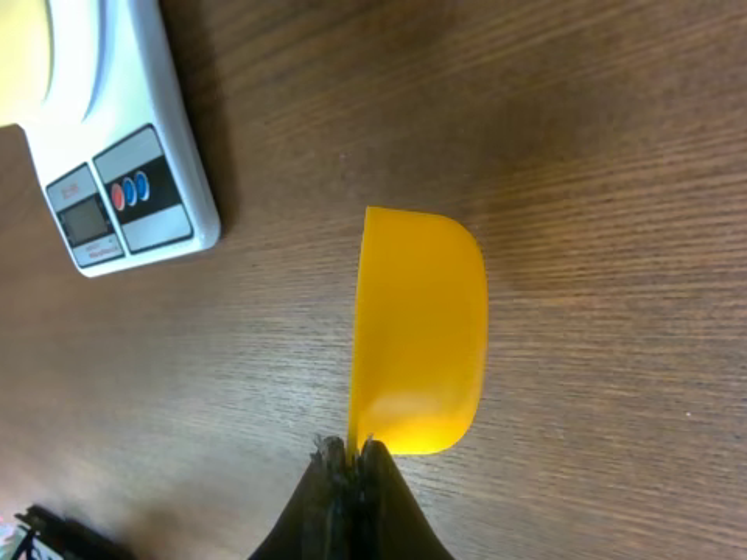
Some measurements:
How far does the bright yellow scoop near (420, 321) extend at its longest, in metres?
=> about 0.056 metres
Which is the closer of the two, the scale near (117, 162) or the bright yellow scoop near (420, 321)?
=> the bright yellow scoop
